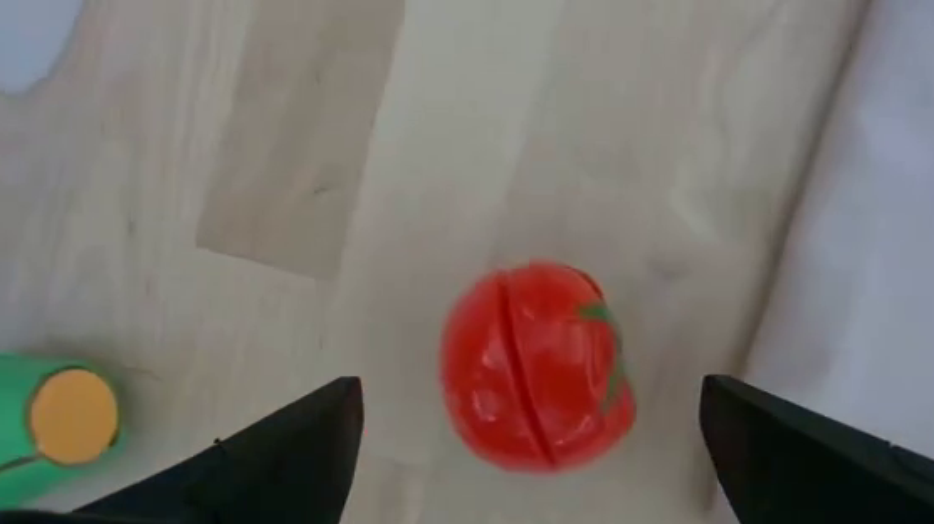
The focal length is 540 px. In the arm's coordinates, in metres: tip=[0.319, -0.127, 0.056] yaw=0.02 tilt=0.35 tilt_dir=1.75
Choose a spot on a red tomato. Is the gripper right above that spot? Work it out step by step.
Red tomato: pixel (538, 387)
Spot straight below the gripper: (529, 385)
Offset right in the image ≈ 0.002 m
Offset up in the image ≈ 0.000 m
Image right, in the arm's axes = (cos(yaw), sin(yaw)) = (cos(0.02), sin(0.02)) = (1.000, 0.020)
Image up, in the arm's axes = (-sin(yaw), cos(yaw)) = (-0.020, 1.000)
Move = offset right × image right + offset up × image up = 0.002 × (1.000, 0.020) + 0.000 × (-0.020, 1.000) = (0.002, 0.000) m
New position = tip + move = (0.319, -0.127) + (0.002, 0.000) = (0.321, -0.127) m
Length of the move = √(0.002² + 0.000²) = 0.002 m
Lined up (within 0.02 m)? 0.002 < 0.02, so yes
